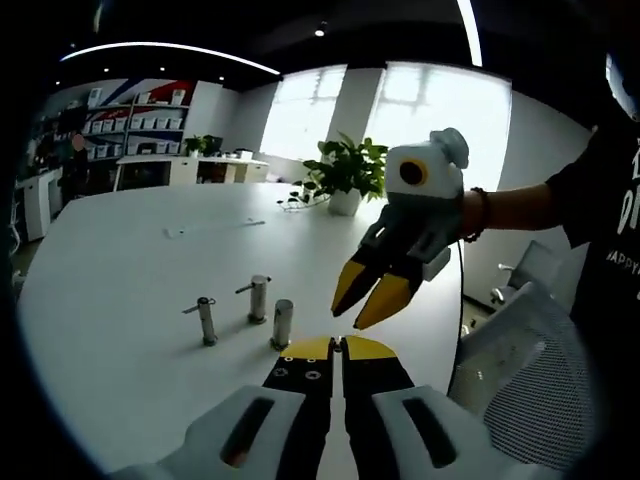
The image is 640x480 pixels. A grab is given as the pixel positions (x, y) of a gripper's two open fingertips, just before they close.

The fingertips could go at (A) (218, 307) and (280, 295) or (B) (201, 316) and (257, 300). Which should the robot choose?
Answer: A

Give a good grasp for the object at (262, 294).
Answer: [[226, 300], [278, 295]]

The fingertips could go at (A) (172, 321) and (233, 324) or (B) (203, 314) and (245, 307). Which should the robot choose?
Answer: A

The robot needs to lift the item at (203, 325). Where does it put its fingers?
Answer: [[168, 328], [236, 317]]

